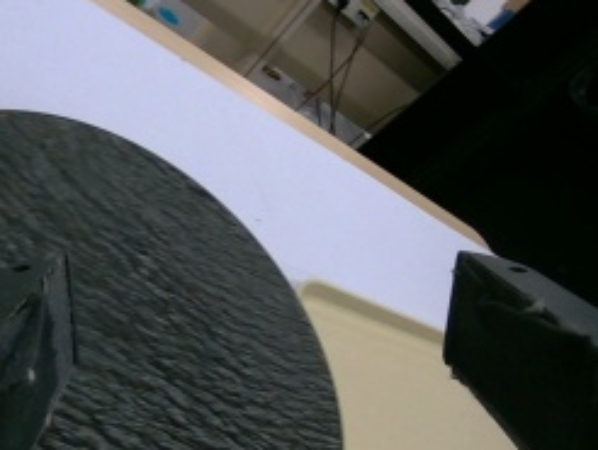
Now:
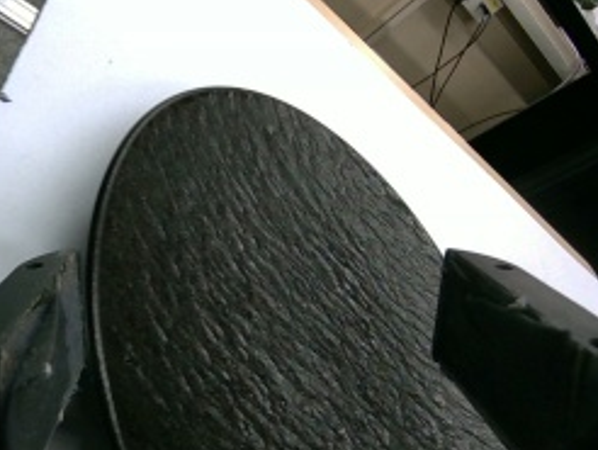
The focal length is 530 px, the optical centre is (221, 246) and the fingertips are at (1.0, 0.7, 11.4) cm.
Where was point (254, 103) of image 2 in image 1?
[25, 121]
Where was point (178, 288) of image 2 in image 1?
out of view
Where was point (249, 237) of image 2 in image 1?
[23, 238]
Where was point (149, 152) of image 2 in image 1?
out of view
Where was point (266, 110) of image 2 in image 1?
[40, 126]
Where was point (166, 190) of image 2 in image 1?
out of view
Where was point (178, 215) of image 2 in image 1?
out of view
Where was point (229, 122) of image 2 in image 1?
out of view
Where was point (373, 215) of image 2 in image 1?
[174, 206]
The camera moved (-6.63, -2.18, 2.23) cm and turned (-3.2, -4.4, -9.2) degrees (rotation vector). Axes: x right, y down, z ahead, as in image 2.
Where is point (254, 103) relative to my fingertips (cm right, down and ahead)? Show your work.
Match in image 1: (25, 121)
Lens distortion: small
Corrected for the turn = (25, 121) rotated by (3.2, 4.4, 9.2) degrees = (92, 66)
Shift in x = 92 - 254 = -162 px
Pixels from centre = 92 - 221 = -129 px
Depth = (focal length * move right - pixels from centre * move ahead) / shift = (530 * (-6.63) - (-129) * 2.23) / (-162) = (-3513.9 - (-287.67)) / (-162) = -3226.23 / (-162) = 19.9 cm
Right of the camera = (x - centre x) * depth / focal length = (254 - 221) * 19.9 / 530 = 1.2 cm
Down from the camera = (y - centre y) * depth / focal length = (103 - 246) * 19.9 / 530 = -5.4 cm
From the fingertips = (right, down, depth) - fingertips = (1.2, -5.4, 19.9) - (1.0, 0.7, 11.4) = (0.2, -6.1, 8.5) cm
Is that point where the fingertips would close? no
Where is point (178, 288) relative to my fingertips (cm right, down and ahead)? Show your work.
Match in image 1: out of view, so can't triangulate
Estimated depth: about 14.6 cm
Right of the camera = (x - centre x) * depth / focal length = (178 - 221) * 14.6 / 530 = -1.2 cm
Down from the camera = (y - centre y) * depth / focal length = (288 - 246) * 14.6 / 530 = 1.2 cm
From the fingertips = (right, down, depth) - fingertips = (-1.2, 1.2, 14.6) - (1.0, 0.7, 11.4) = (-2.2, 0.5, 3.2) cm
Is that point where the fingertips would close? no
